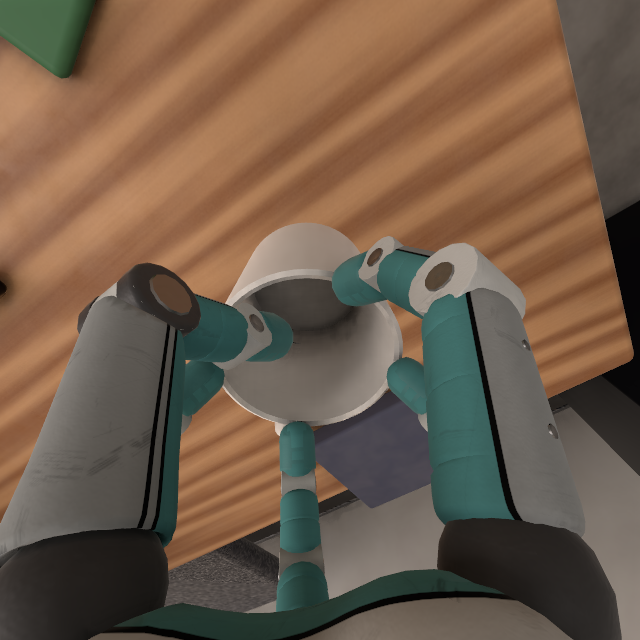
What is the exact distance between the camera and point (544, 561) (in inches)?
1.35

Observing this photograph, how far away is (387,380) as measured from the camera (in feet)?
0.481

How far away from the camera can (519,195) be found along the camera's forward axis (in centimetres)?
30.2

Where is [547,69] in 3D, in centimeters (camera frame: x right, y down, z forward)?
(18.3, -20.1, 25.4)

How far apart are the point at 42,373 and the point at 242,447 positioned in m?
0.264

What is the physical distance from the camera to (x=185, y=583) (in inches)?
42.84

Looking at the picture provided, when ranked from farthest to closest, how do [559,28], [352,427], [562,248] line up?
[352,427], [562,248], [559,28]

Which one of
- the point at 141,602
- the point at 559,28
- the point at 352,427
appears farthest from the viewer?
the point at 352,427

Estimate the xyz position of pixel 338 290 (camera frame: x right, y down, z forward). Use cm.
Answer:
(0.7, -1.1, 11.6)

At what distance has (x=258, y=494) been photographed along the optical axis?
520mm

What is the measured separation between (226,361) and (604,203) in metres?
1.428

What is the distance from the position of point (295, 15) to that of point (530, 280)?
1.078 feet

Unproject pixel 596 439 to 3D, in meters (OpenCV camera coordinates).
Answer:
(1.174, 0.507, 1.343)

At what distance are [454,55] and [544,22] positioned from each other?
0.068 m

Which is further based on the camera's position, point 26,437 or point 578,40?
point 578,40

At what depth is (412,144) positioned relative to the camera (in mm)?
276

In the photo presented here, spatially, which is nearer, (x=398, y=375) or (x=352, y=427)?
(x=398, y=375)

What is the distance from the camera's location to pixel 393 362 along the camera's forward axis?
15.2 centimetres

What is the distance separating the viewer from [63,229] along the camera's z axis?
0.298 m

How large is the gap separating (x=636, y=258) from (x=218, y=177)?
1167mm

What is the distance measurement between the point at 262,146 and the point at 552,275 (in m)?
0.329

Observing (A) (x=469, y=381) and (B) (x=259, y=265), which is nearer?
(A) (x=469, y=381)

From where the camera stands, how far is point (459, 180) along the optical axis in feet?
0.961
